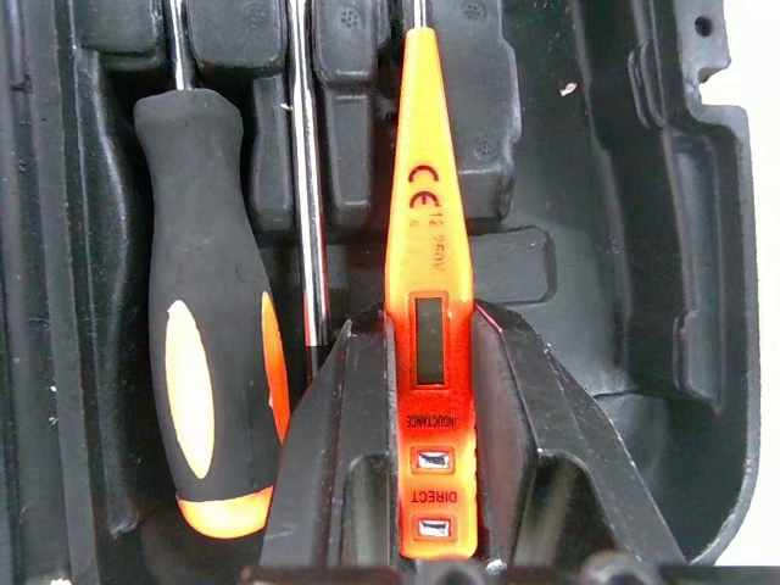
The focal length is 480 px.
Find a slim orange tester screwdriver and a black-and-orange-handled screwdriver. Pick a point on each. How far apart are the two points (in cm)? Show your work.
Slim orange tester screwdriver: at (422, 219), depth ~ 9.0 cm
Black-and-orange-handled screwdriver: at (206, 352), depth ~ 8.6 cm
Gap in the image plane ~ 4.6 cm
Depth gap = 9.0 - 8.6 = 0.4 cm
Straight-line distance = sqrt(gap in the image plane**2 + depth gap**2) = sqrt(4.6**2 + 0.4**2) = 4.6 cm
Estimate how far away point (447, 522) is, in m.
0.094
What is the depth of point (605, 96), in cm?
11.8
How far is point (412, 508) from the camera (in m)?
0.094
